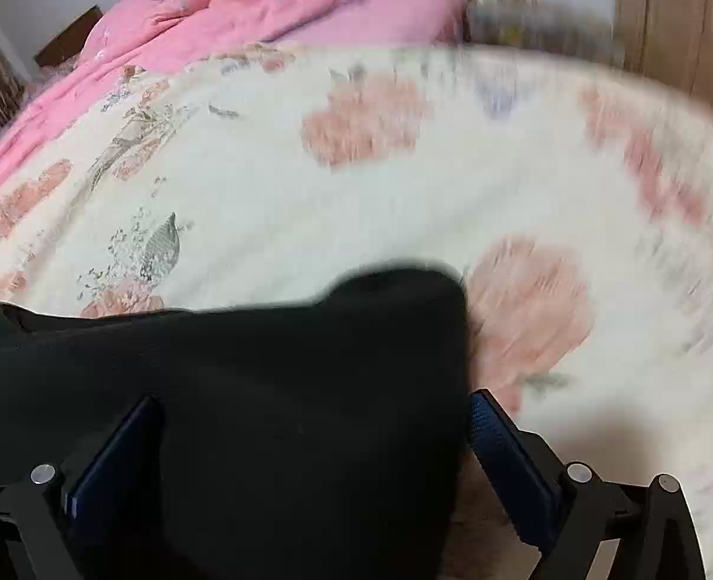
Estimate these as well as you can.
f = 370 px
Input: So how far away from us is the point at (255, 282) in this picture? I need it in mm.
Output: Estimated at 173 mm.
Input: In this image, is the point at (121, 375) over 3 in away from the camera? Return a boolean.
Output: True
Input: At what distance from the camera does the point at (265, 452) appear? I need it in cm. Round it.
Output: The camera is 10 cm from the point at (265, 452).
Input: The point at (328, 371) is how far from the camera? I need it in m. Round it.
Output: Around 0.12 m.
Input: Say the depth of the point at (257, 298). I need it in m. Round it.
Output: 0.17 m or so.
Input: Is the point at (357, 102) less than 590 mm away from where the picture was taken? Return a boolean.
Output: True
